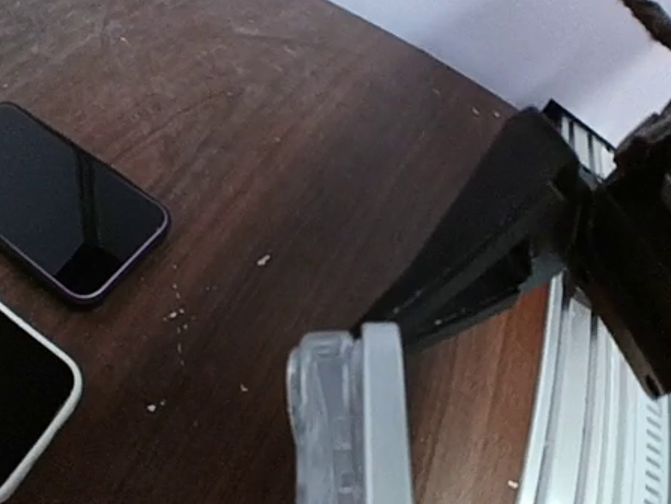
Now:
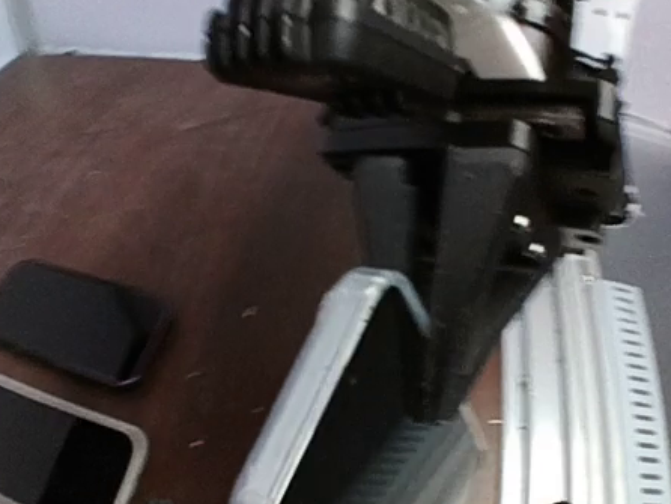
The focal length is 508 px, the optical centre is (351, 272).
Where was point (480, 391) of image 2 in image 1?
[504, 445]
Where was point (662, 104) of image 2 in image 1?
out of view
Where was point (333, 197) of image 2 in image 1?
[388, 167]
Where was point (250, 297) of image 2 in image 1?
[268, 243]
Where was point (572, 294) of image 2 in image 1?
[609, 365]
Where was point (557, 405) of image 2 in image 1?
[575, 484]
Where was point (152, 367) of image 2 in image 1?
[121, 288]
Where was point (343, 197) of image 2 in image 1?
[399, 171]
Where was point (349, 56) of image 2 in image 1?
moved
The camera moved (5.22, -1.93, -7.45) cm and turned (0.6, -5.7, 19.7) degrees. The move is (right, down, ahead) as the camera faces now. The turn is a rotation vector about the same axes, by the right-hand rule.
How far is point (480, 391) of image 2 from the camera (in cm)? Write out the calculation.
Same point in image 1: (504, 445)
Lens distortion: too large to triangulate
Depth by eye ≈ 32.5 cm
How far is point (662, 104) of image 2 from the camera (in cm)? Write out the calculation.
Same point in image 1: out of view, so can't triangulate
Depth by eye ≈ 57.7 cm
